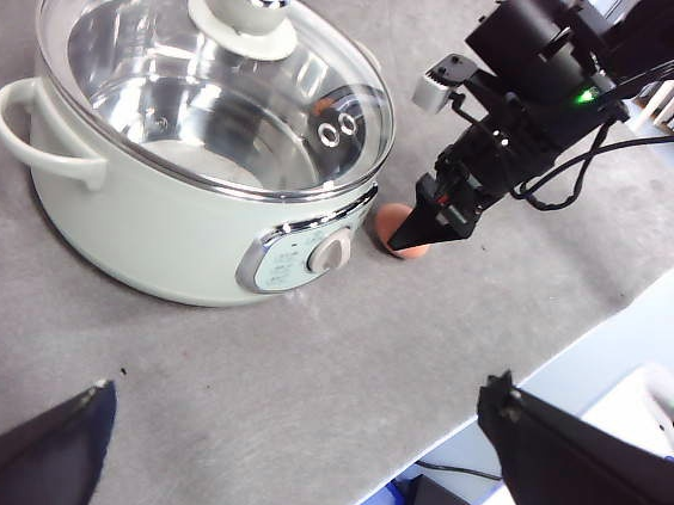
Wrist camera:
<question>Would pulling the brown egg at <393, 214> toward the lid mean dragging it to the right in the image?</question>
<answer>no</answer>
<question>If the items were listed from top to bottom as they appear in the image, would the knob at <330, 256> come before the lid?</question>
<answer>no</answer>
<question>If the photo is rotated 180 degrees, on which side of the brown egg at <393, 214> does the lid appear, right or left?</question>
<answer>right</answer>
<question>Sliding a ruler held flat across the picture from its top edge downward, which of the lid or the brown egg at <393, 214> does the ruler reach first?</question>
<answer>the lid</answer>
